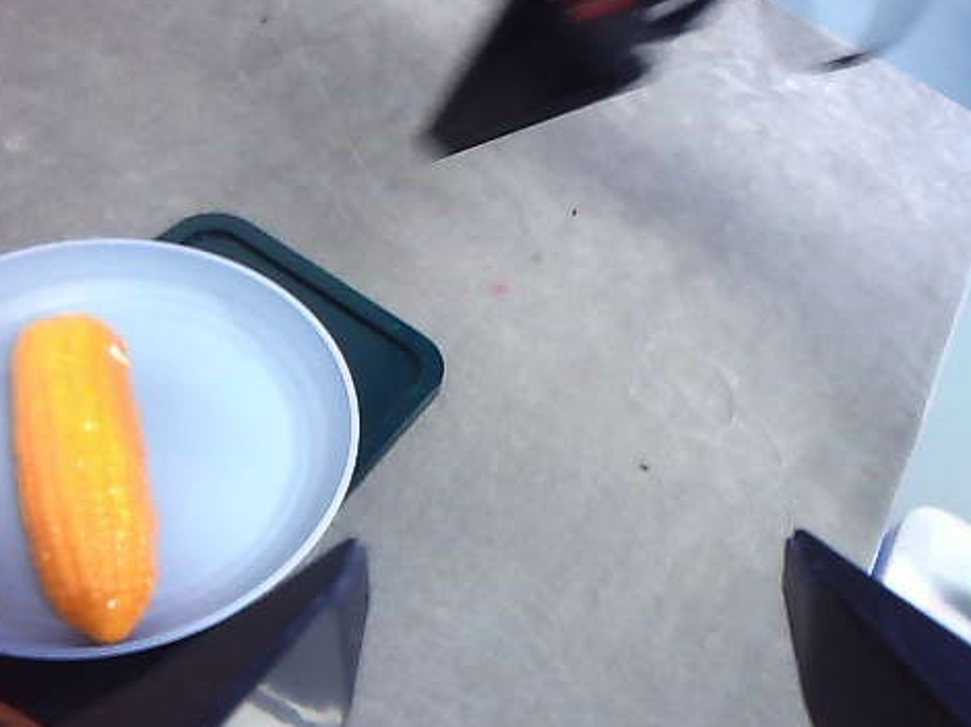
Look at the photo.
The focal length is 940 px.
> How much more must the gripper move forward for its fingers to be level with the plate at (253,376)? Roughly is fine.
317 mm.
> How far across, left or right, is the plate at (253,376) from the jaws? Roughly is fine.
Left 160 mm.
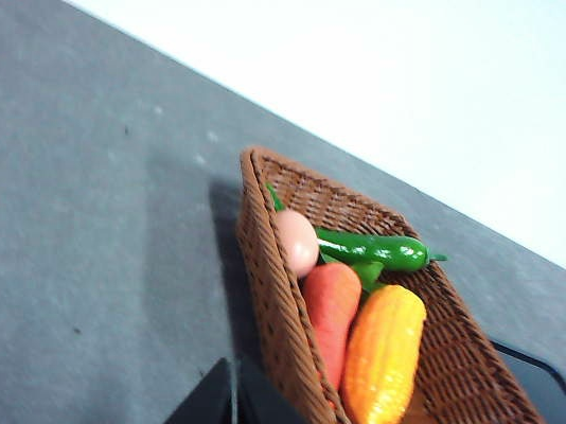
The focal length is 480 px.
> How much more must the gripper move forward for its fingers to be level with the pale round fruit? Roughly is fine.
234 mm.
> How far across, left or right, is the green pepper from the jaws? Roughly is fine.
Right 120 mm.
